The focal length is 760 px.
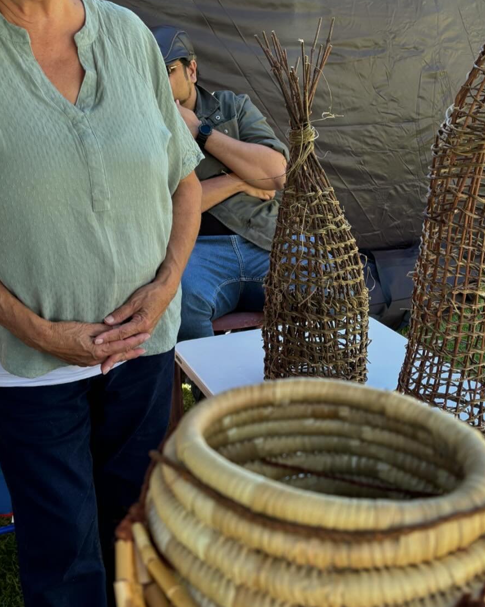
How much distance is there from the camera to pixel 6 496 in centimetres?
220

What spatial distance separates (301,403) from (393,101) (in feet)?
13.0

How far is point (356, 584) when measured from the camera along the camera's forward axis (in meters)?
0.43

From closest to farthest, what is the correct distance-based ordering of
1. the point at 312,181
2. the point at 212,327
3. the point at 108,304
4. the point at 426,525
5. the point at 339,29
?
the point at 426,525
the point at 108,304
the point at 312,181
the point at 212,327
the point at 339,29

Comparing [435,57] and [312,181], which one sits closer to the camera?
[312,181]

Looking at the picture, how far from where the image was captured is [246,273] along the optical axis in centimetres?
309

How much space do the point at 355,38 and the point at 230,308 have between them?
1852mm

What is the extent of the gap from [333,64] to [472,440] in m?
3.79

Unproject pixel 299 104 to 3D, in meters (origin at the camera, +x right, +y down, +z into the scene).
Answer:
(0.12, -0.43, 1.67)

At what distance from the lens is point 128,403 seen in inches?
63.3

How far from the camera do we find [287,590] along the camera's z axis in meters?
0.43

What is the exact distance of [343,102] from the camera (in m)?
4.15

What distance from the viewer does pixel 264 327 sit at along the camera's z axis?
6.30 feet

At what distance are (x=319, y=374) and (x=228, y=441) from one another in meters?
1.17

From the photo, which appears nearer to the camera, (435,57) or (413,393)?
(413,393)

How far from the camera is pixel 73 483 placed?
1515mm

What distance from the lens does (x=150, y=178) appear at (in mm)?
1435

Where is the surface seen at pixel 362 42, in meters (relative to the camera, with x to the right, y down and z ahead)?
(0.65, -1.40, 4.10)

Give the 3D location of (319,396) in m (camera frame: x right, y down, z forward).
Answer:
(0.06, 0.07, 0.60)

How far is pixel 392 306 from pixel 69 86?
8.56ft

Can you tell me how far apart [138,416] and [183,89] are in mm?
1737

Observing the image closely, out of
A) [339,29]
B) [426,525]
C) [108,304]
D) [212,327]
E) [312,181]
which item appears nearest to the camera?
[426,525]

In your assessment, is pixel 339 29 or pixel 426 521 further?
pixel 339 29
